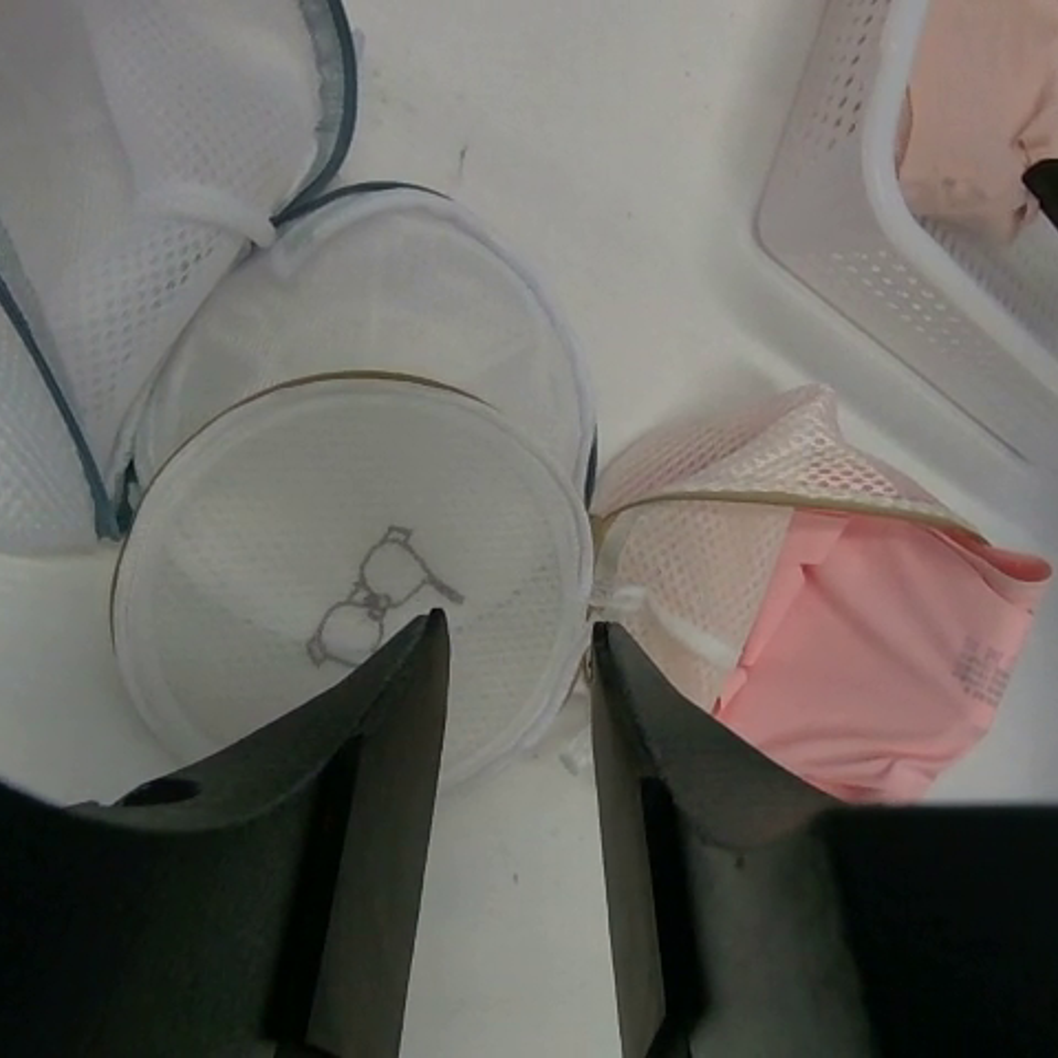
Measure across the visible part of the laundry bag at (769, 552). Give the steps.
True size ≈ 17.6 cm
Endpoints: (634, 445), (986, 725)
Apparent size = √((986 − 634)² + (725 − 445)²) = 450 px
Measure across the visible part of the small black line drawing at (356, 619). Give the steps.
True size ≈ 5.1 cm
Endpoints: (311, 655), (427, 564)
Apparent size = √((427 − 311)² + (655 − 564)²) = 147 px
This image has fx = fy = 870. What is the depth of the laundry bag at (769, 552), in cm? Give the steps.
Depth = focal length × true size ÷ apparent size = 870 × 17.6 ÷ 450 = 34.0 cm
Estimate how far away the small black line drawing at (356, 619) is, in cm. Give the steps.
Depth = focal length × true size ÷ apparent size = 870 × 5.1 ÷ 147 = 30.2 cm
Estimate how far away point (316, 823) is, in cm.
7.3
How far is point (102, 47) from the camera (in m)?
0.226
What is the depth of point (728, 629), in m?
0.327
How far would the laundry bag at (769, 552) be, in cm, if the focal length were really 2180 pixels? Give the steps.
Depth = focal length × true size ÷ apparent size = 2180 × 17.6 ÷ 450 = 85.3 cm
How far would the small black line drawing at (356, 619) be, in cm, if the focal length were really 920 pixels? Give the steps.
Depth = focal length × true size ÷ apparent size = 920 × 5.1 ÷ 147 = 31.9 cm
